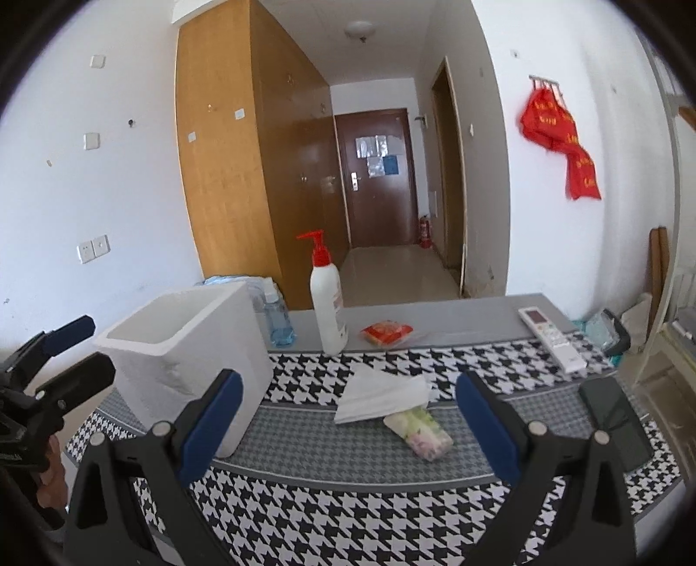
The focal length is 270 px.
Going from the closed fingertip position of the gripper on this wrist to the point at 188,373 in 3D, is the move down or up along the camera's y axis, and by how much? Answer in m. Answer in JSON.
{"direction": "down", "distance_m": 0.037}

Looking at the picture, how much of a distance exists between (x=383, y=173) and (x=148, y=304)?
12.025 ft

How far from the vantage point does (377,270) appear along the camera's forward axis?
2979 mm

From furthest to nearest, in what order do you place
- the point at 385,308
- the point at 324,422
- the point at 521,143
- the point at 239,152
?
1. the point at 239,152
2. the point at 521,143
3. the point at 385,308
4. the point at 324,422

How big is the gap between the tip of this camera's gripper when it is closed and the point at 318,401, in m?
0.241

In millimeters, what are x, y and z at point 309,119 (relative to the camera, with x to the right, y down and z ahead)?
(-364, -1659, 2081)

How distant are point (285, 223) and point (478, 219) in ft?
4.181

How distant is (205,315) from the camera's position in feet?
0.829

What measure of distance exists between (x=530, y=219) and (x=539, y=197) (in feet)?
0.428

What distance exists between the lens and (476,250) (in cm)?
173.7

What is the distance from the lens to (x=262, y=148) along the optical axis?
126.3 cm

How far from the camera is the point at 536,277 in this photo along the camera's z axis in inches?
47.28

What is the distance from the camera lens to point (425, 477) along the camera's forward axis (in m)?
0.216

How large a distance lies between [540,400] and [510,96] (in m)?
1.357

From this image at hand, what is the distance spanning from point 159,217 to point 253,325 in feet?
4.413

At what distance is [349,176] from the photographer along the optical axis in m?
3.527

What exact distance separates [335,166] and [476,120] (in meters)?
2.273

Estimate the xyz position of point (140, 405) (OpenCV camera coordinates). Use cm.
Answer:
(-26.6, 14.0, 24.3)

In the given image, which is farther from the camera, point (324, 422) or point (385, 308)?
point (385, 308)

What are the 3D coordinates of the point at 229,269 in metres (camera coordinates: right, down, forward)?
(-0.754, -0.172, 1.570)

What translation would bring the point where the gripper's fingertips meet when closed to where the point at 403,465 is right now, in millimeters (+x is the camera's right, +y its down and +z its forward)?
(56, 140, 106)

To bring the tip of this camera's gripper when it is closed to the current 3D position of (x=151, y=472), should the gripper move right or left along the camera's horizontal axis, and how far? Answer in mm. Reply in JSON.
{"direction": "left", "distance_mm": 52}

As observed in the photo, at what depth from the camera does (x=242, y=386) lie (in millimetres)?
106

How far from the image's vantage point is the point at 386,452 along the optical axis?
0.254 m

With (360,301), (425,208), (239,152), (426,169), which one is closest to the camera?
(239,152)

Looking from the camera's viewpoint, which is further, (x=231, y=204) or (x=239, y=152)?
(x=231, y=204)

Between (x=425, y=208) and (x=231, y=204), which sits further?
(x=425, y=208)
